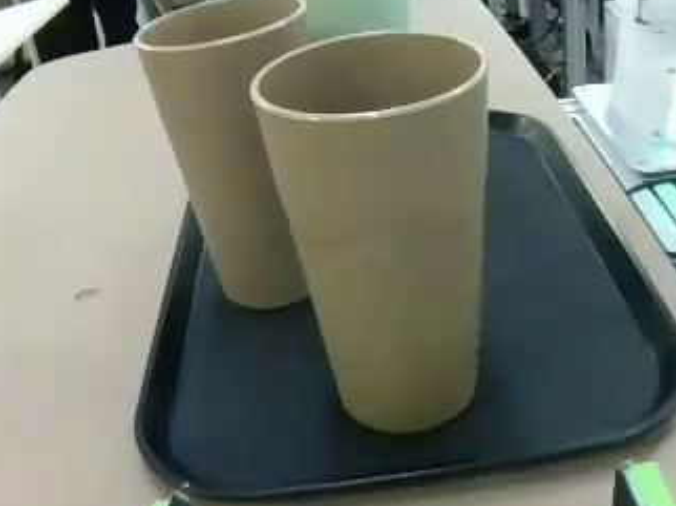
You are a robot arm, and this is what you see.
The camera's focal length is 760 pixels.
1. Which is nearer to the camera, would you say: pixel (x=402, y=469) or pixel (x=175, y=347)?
pixel (x=402, y=469)
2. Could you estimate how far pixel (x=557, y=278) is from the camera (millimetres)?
412 mm
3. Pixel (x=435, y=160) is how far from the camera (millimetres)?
251 mm
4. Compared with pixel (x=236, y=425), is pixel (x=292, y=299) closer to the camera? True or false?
false
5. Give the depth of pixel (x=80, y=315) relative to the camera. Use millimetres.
450 mm
